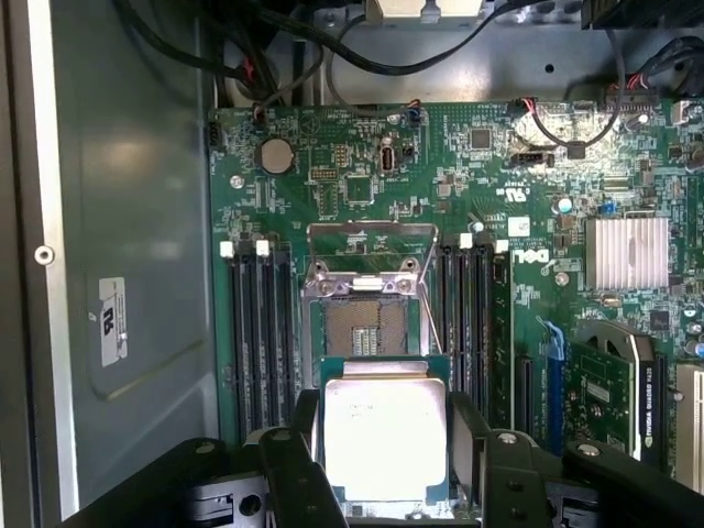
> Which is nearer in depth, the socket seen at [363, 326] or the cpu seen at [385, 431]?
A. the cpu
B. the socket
A. the cpu
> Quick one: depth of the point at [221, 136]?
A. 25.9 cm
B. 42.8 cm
A. 25.9 cm
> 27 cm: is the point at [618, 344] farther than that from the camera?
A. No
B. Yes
A. No
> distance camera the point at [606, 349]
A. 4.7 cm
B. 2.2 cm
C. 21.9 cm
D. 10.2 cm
C. 21.9 cm
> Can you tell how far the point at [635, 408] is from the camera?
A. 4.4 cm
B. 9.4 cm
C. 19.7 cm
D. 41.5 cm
C. 19.7 cm
